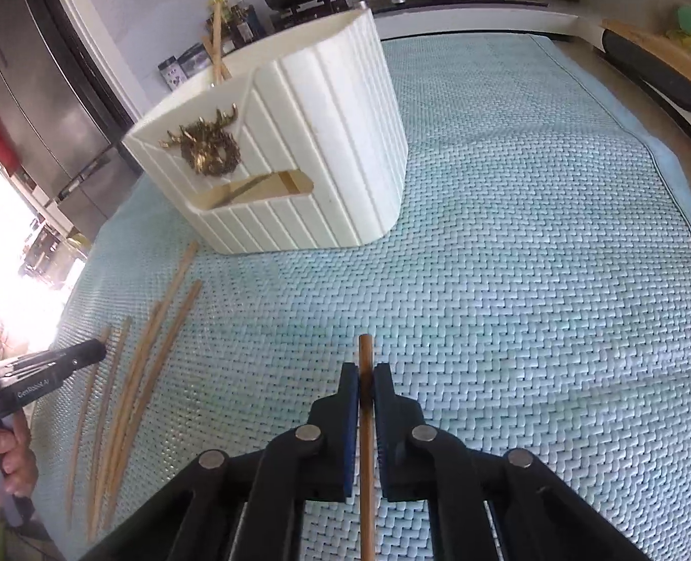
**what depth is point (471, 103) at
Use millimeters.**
approximately 266 mm

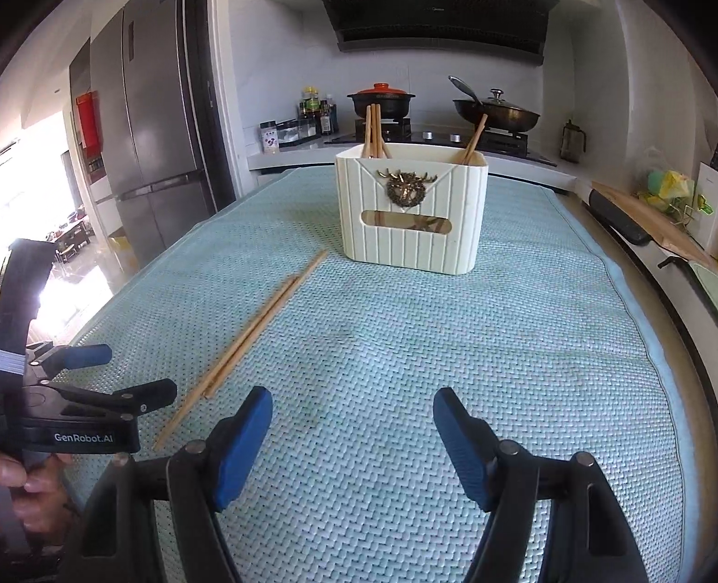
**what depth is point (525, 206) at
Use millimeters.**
approximately 505 mm

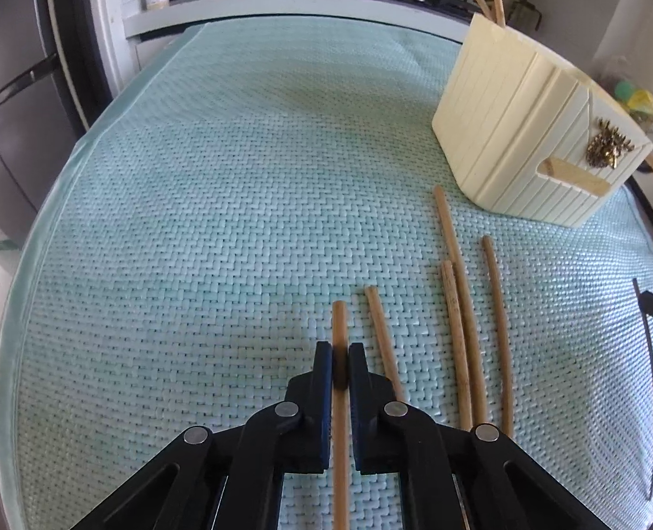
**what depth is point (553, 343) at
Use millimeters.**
approximately 145 mm

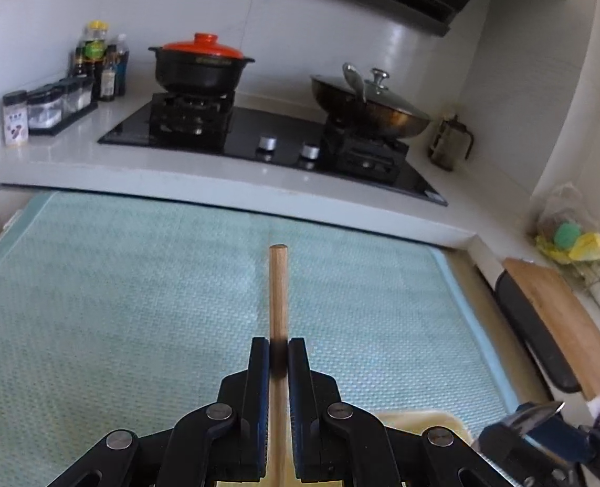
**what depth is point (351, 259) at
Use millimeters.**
approximately 516 mm

